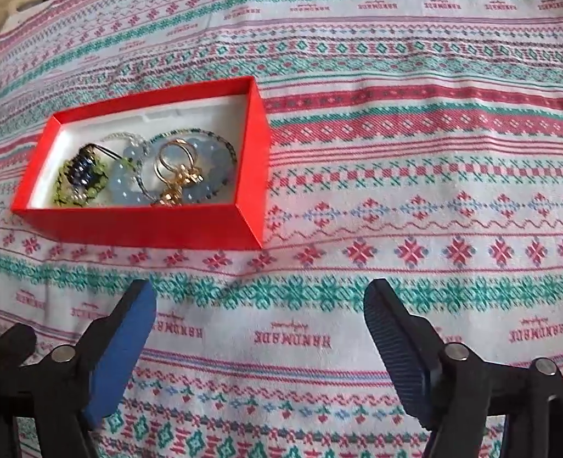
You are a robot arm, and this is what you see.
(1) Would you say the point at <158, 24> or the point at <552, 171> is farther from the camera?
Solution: the point at <158, 24>
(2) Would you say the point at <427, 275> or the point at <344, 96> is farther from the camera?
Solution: the point at <344, 96>
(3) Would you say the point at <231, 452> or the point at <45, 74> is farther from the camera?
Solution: the point at <45, 74>
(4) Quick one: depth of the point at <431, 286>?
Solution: 169 millimetres
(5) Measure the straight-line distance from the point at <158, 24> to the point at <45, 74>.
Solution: 205 millimetres
